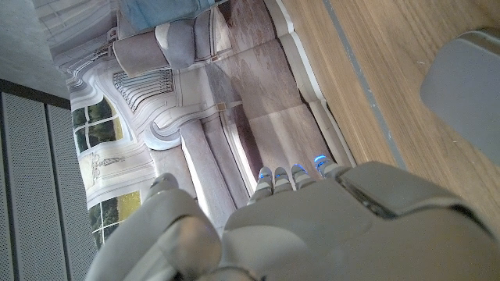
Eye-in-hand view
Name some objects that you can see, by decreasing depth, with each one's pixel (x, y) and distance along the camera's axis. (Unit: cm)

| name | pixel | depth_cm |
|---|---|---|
| gray perforated metal panel | [81, 247] | 104.7 |
| printed fabric backdrop | [205, 94] | 49.8 |

